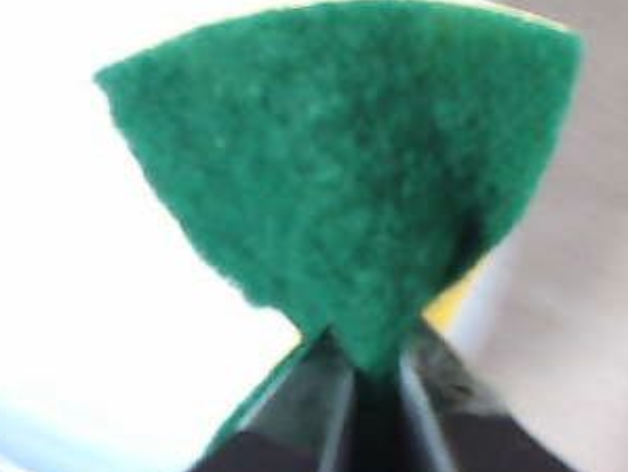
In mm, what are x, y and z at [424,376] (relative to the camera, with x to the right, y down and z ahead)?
(13, 16, 111)

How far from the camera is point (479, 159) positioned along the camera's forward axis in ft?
0.43

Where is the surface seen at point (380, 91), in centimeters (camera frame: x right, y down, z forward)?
(0.9, -1.9, 12.6)

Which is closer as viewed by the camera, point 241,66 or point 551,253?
point 241,66

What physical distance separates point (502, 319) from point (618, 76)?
88mm

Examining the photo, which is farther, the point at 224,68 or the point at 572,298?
the point at 572,298

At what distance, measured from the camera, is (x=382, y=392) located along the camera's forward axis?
4.63 inches

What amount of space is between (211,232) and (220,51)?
0.083 ft

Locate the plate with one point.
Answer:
(26, 81)

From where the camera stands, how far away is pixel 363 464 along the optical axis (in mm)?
119

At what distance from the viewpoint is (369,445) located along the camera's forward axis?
0.397 feet

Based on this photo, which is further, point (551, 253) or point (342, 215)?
point (551, 253)

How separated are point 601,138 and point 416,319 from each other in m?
0.20

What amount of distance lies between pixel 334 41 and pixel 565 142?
193 millimetres

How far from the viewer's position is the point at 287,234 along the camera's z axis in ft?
0.42

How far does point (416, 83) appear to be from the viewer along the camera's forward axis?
128mm

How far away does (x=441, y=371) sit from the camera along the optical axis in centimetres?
11.3

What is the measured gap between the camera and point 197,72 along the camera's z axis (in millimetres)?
133
